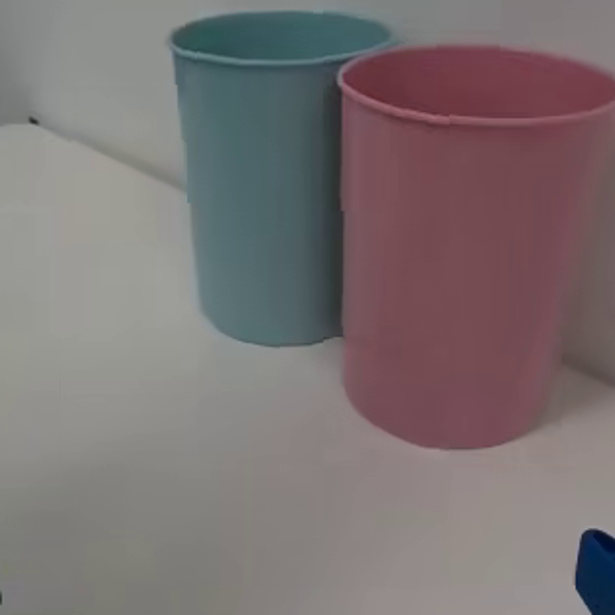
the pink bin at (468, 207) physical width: 14 centimeters
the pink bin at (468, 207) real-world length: 26 centimeters
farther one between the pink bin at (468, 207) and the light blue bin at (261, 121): The light blue bin
